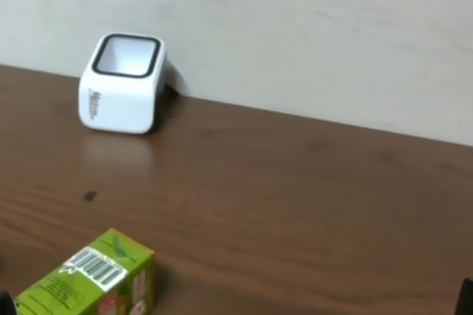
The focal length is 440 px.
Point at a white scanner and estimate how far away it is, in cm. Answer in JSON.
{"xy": [122, 74], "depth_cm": 48.6}
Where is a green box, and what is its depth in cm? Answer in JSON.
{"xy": [85, 306], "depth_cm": 22.1}
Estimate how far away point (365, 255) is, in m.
0.364
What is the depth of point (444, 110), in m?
0.542
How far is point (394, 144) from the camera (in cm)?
54.9
